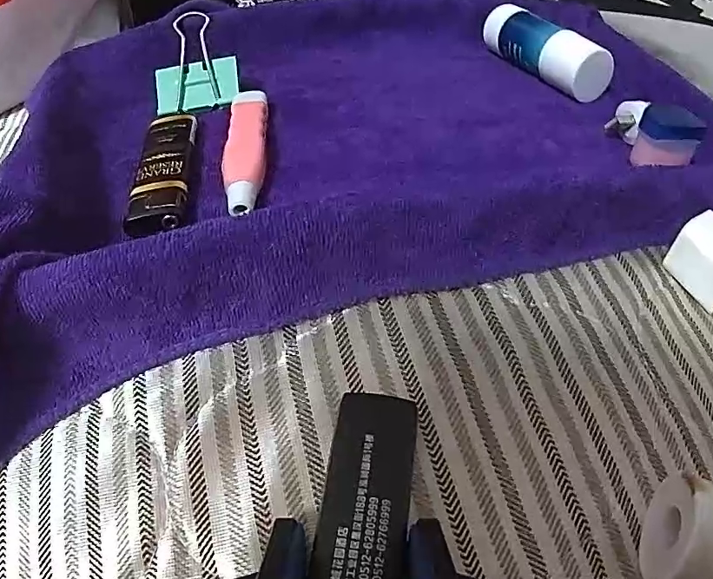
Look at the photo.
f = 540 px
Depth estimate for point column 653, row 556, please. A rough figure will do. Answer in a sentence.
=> The camera sees point column 653, row 556 at a depth of 11 cm.
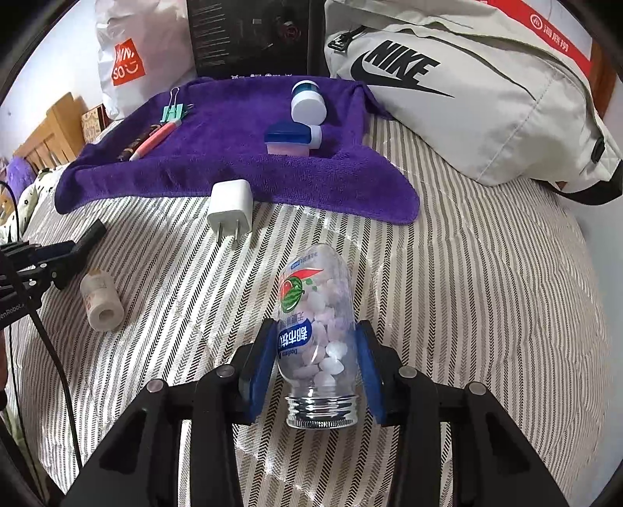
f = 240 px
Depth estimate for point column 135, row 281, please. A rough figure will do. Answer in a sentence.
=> The camera sees point column 135, row 281 at a depth of 14 cm.
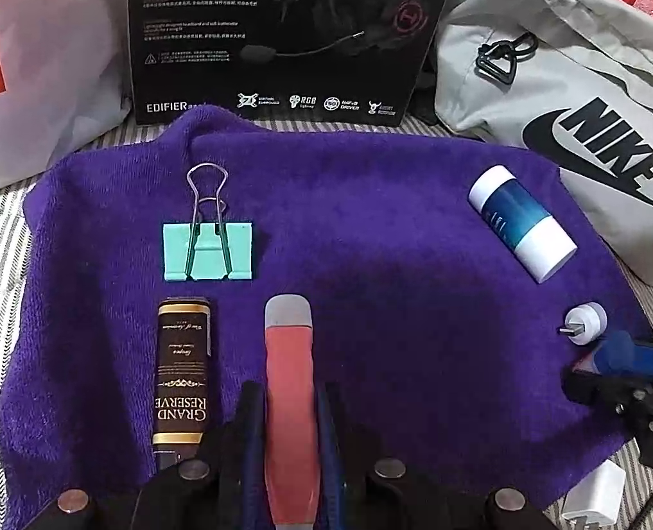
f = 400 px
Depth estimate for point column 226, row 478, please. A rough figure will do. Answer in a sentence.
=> The camera sees point column 226, row 478 at a depth of 7 cm.
